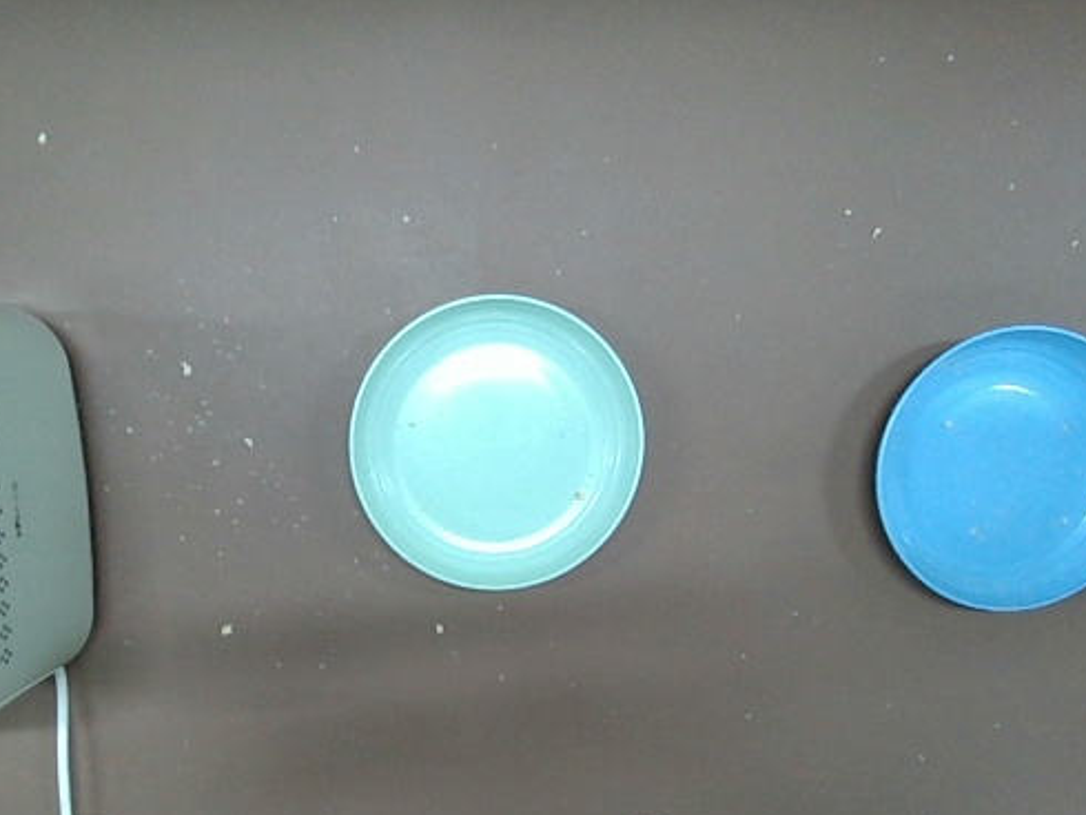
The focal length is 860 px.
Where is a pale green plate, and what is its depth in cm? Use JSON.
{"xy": [497, 441], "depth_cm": 60.0}
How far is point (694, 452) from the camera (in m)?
0.610
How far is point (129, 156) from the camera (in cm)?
57.7
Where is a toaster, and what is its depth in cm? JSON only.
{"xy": [16, 510], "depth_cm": 48.0}
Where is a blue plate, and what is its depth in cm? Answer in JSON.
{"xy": [1009, 468], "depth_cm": 60.9}
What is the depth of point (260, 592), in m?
0.615
